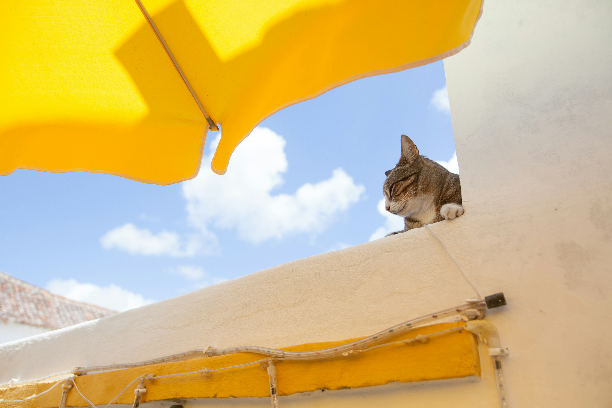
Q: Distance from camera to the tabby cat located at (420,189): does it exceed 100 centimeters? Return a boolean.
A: False
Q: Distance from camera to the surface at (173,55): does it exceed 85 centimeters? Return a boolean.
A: False
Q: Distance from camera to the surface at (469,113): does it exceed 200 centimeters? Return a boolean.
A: False
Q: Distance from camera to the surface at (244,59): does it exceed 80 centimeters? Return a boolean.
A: False
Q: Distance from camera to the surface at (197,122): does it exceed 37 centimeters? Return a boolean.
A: True
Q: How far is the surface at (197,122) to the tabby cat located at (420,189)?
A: Roughly 0.434 meters in a straight line.
